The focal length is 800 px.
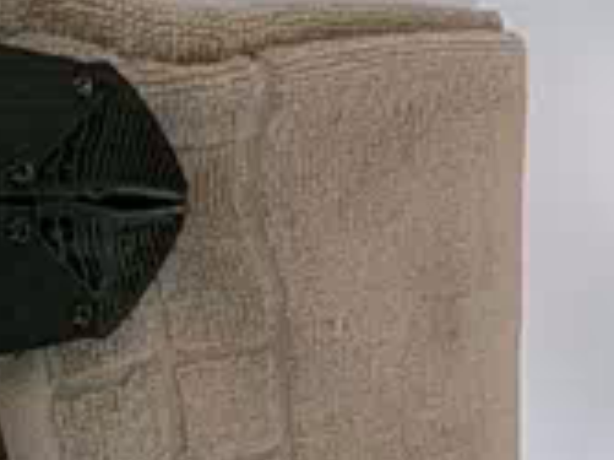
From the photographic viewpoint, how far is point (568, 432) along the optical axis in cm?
34.3

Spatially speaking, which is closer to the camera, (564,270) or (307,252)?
(307,252)

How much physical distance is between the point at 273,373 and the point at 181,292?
0.038 metres

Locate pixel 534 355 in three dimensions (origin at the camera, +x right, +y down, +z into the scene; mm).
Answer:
(93, 51, 315)

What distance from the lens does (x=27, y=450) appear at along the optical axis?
7.14 inches

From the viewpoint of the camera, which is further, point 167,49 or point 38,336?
point 167,49

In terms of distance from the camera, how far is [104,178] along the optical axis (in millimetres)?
166

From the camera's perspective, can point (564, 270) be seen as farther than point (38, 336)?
Yes

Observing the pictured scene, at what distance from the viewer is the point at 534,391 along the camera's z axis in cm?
32.0

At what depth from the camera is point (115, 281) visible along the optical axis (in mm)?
173

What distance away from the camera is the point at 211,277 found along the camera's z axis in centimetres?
20.5

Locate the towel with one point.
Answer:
[402,314]

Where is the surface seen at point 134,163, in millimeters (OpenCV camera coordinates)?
(-35, -14, 172)

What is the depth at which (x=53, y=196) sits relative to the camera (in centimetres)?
15.7

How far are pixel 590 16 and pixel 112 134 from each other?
20.9 cm

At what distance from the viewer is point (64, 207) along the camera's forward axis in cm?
16.0

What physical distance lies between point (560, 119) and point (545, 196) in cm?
3.1

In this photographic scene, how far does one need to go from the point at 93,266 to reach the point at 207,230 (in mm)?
39
